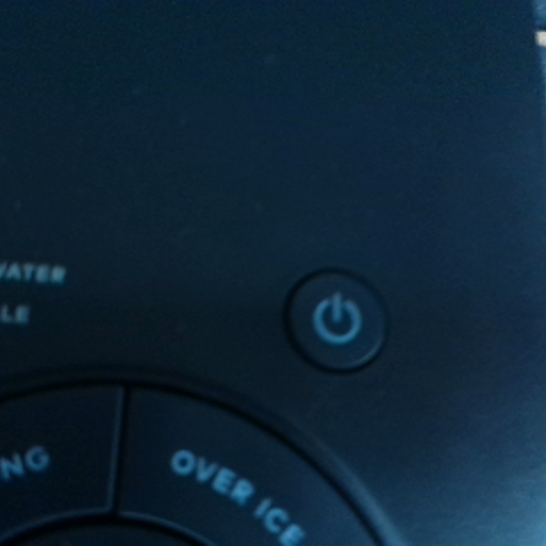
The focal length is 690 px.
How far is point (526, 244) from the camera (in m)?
0.089
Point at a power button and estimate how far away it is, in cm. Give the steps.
Position in the image: (337, 324)
Opposite edges: (290, 321), (385, 321)
Span in pixels = 385 - 290 = 95 px
Real span ≈ 1.2 cm
Distance = focal length × real span / span in pixels = 690 × 1.2 / 95 = 8.7 cm
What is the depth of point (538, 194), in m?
0.092
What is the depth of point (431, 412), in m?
0.080
